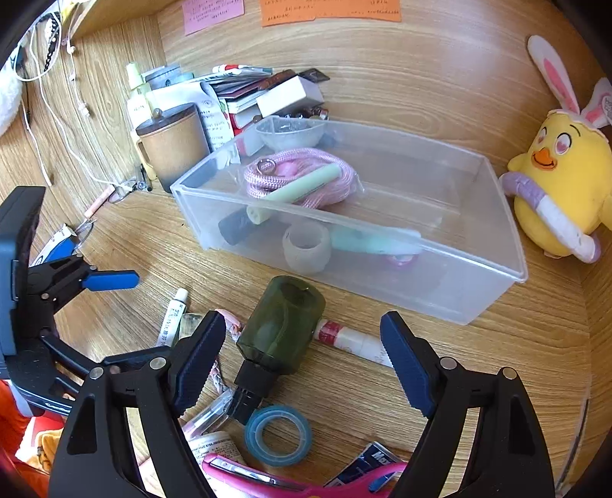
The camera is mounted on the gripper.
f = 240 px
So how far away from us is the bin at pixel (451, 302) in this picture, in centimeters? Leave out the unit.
13.3
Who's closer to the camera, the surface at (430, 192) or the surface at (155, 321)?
surface at (155, 321)
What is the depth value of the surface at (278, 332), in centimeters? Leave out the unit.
12.5
